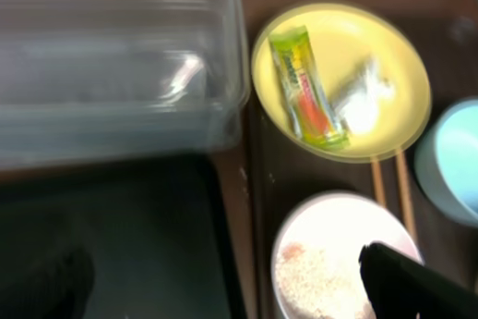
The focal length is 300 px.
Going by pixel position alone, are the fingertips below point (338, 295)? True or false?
False
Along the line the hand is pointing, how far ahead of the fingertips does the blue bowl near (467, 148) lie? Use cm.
21.3cm
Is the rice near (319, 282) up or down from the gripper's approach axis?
Down
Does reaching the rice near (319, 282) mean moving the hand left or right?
Right
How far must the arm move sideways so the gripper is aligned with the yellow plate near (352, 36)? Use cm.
Right: 14.8cm
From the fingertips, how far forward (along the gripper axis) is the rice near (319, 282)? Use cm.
11.7cm
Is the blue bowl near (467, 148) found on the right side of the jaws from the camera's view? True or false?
True
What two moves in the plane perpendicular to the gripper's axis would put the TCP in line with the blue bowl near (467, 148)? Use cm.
Right: 25.7cm and down: 6.1cm
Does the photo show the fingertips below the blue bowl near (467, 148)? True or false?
True
